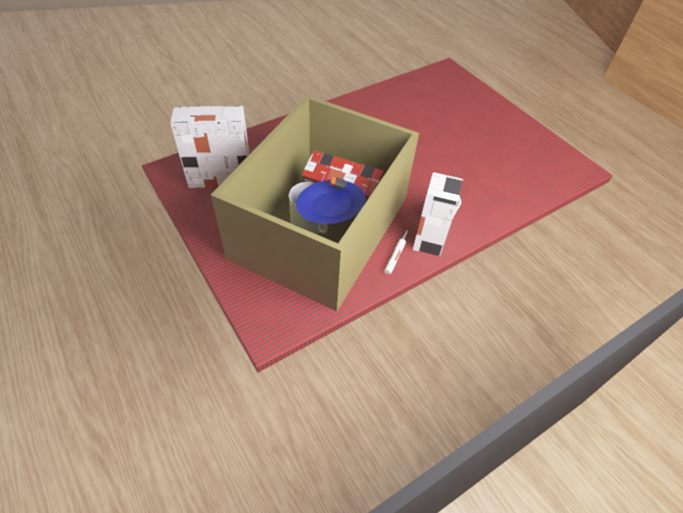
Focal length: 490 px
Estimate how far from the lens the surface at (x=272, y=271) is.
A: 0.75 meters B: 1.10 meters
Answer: B: 1.10 meters
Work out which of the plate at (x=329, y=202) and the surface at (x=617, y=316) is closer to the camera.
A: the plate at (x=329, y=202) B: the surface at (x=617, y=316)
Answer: A: the plate at (x=329, y=202)
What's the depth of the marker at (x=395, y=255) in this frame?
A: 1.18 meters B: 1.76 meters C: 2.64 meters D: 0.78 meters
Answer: A: 1.18 meters
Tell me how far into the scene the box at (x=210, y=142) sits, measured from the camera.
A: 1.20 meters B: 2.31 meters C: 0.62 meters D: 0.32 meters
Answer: A: 1.20 meters
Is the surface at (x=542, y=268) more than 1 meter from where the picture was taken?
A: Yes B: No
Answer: A: Yes
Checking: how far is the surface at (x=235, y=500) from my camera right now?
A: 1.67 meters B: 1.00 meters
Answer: A: 1.67 meters
